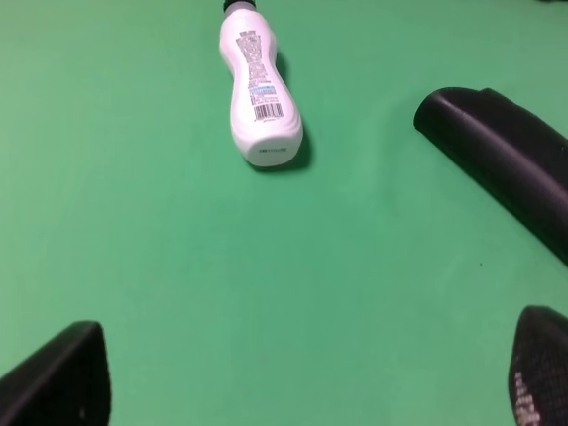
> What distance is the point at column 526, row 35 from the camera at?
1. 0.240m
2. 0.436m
2
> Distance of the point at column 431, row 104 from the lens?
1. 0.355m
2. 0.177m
1
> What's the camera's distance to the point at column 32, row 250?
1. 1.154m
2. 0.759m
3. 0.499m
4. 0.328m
4
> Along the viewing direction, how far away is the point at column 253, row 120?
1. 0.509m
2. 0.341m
2
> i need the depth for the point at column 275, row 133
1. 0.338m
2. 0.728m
1
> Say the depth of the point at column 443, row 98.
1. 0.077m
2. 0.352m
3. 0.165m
2
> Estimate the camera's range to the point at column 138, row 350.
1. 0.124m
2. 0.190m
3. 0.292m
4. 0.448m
3
